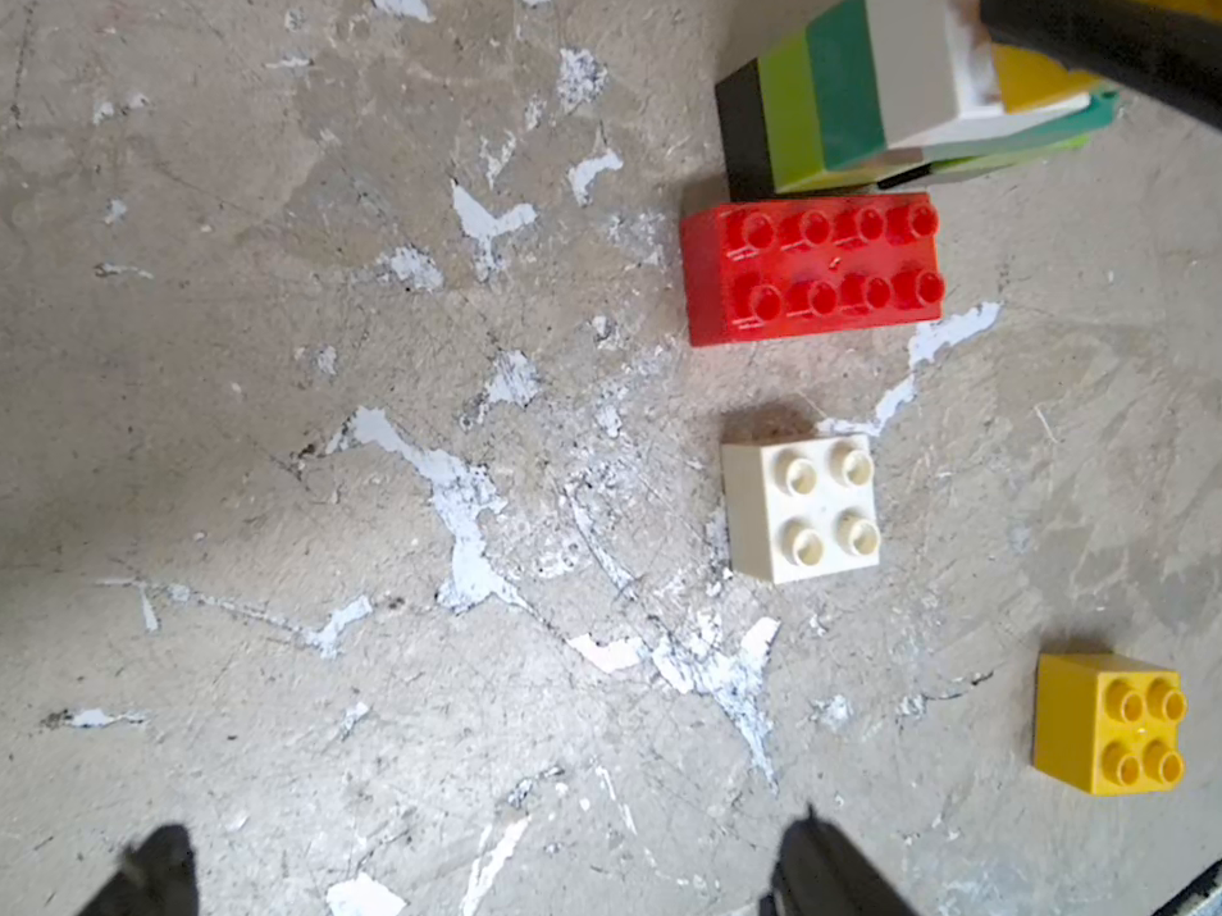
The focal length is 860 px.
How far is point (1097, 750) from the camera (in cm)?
23.9
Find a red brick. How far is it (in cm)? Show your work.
Position in the image: (812, 270)
Opposite edges: (686, 278), (936, 257)
Size in pixels = √((936 − 686)² + (278 − 257)²) = 251 px
Physical size ≈ 6.7 cm
Distance from the camera = focal length × physical size ÷ size in pixels = 860 × 6.7 ÷ 251 = 23.0 cm
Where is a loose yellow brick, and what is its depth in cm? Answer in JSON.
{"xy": [1107, 725], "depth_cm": 23.9}
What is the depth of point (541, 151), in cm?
21.5
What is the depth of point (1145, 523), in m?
0.271
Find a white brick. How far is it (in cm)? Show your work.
Position in the image: (799, 507)
Opposite edges: (726, 516), (877, 504)
Size in pixels = √((877 − 726)² + (516 − 504)²) = 151 px
Physical size ≈ 3.7 cm
Distance from the camera = focal length × physical size ÷ size in pixels = 860 × 3.7 ÷ 151 = 21.1 cm
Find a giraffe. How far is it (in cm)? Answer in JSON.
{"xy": [857, 91], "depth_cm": 18.0}
